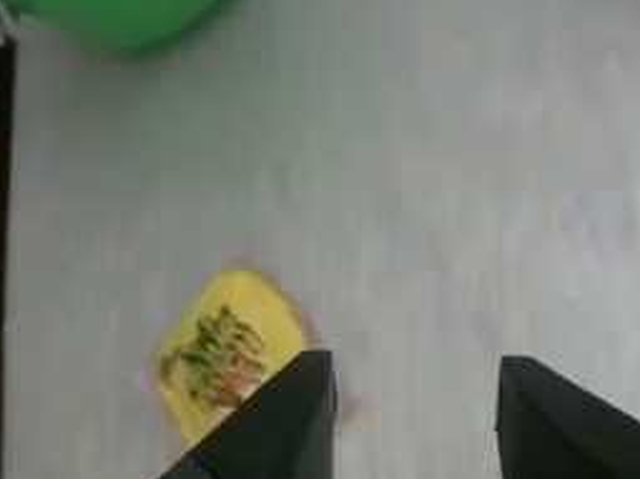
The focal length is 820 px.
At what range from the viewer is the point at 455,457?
278mm

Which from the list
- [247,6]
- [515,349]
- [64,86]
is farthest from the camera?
[64,86]

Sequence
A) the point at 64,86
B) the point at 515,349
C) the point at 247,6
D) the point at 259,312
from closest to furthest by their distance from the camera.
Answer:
the point at 515,349 → the point at 259,312 → the point at 247,6 → the point at 64,86

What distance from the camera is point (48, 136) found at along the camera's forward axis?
42.9 centimetres

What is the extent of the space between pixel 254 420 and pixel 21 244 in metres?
0.363

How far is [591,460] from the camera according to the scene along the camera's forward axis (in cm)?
7.4

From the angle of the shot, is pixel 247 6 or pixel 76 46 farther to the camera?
pixel 76 46

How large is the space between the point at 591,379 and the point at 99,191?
0.248 meters

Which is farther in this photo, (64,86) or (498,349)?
(64,86)

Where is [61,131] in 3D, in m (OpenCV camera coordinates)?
(-0.134, -0.056, 0.426)

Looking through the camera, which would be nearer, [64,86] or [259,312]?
[259,312]

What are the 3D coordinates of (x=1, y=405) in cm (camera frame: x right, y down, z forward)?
(-15.1, 7.8, 38.8)

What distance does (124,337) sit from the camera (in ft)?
1.193

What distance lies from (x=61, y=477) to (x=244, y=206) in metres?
0.143

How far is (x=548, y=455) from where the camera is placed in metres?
0.084

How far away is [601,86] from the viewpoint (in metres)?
0.294

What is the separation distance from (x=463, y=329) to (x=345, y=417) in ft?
0.180

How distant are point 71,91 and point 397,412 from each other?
253 millimetres

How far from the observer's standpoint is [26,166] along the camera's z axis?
43.1 cm

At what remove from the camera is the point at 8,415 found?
382mm

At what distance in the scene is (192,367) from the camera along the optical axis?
328 millimetres

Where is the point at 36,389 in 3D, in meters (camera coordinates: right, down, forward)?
(-0.131, 0.070, 0.379)
